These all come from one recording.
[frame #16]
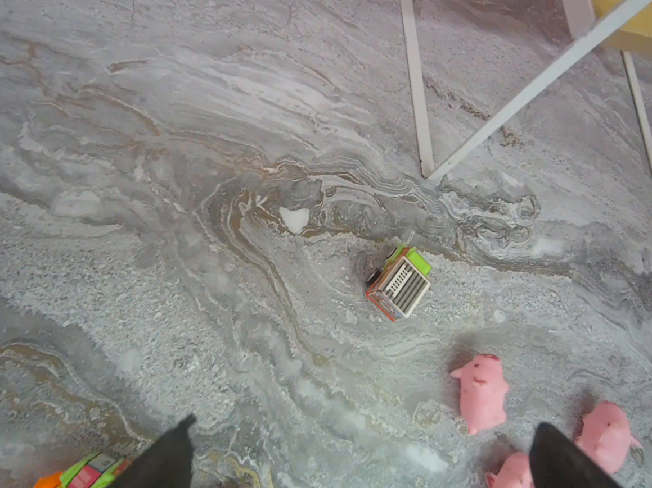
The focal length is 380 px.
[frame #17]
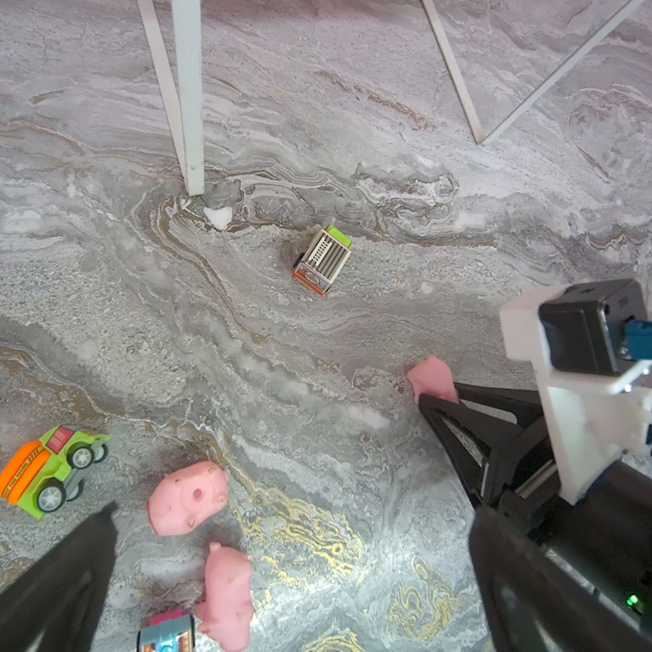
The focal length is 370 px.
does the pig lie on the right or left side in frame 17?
left
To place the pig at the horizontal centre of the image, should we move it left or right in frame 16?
left
